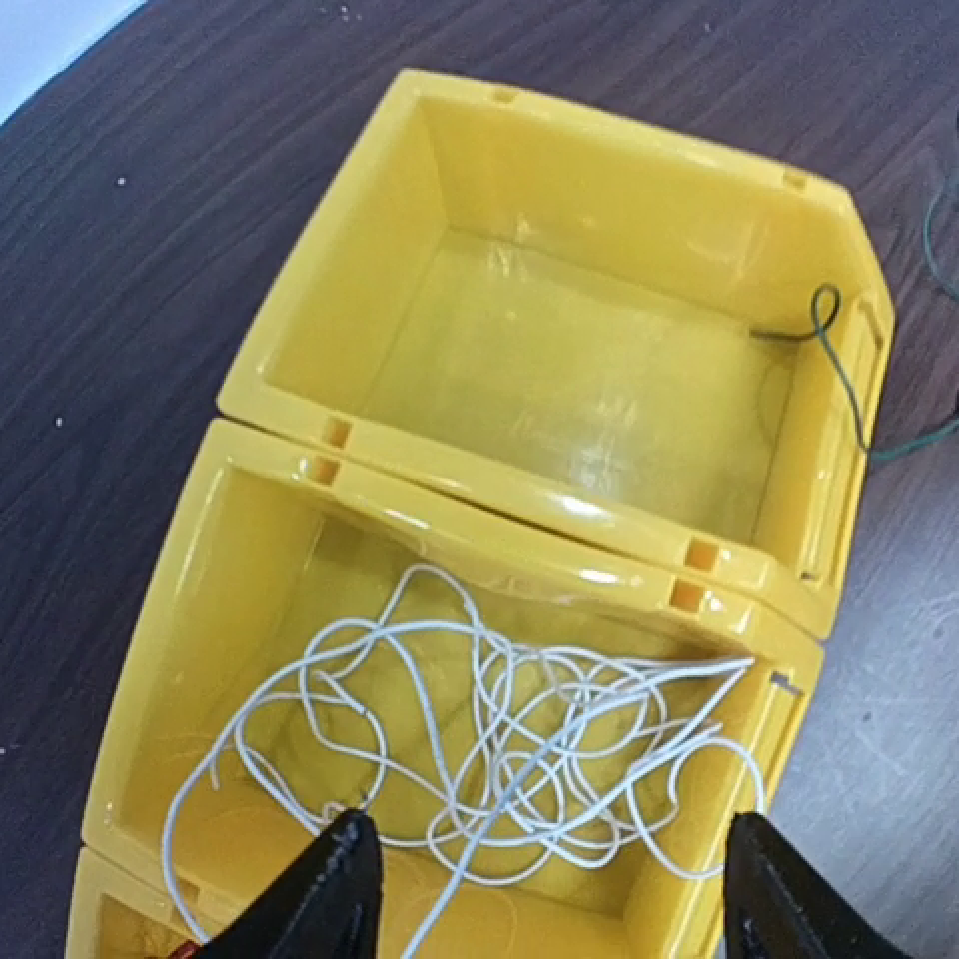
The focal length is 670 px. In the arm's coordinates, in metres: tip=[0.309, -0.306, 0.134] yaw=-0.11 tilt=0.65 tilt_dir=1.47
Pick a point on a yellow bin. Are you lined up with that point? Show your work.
Yellow bin: at (524, 288)
Spot straight below the gripper: (554, 749)
Error right in the picture ≈ -0.012 m
Error up in the picture ≈ 0.162 m
Picture right, in the arm's axes = (cos(yaw), sin(yaw)) = (cos(-0.11), sin(-0.11)) = (0.994, -0.110)
Picture up, in the arm's axes = (-sin(yaw), cos(yaw)) = (0.110, 0.994)
Move = error right × picture right + error up × picture up = -0.012 × (0.994, -0.110) + 0.162 × (0.110, 0.994) = (0.006, 0.162) m
Target = tip + move = (0.309, -0.306) + (0.006, 0.162) = (0.315, -0.144) m
Distance to move = √(0.006² + 0.162²) = 0.162 m
Lined up (within 0.02 m)? 0.162 ≥ 0.02, so no
